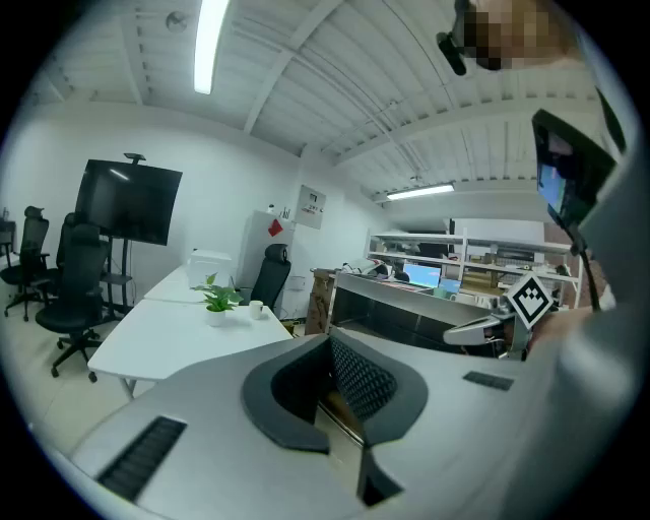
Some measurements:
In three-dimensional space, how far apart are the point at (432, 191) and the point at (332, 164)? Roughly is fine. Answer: 1.7m.
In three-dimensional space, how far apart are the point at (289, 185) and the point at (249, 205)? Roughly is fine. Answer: 0.7m.
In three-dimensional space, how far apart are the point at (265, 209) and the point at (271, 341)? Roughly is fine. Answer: 1.9m.
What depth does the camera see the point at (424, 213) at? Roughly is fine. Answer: 3.1m.
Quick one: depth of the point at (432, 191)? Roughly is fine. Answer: 2.0m.
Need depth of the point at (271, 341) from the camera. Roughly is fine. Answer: 0.6m.
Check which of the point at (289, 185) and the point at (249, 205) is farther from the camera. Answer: The point at (289, 185).
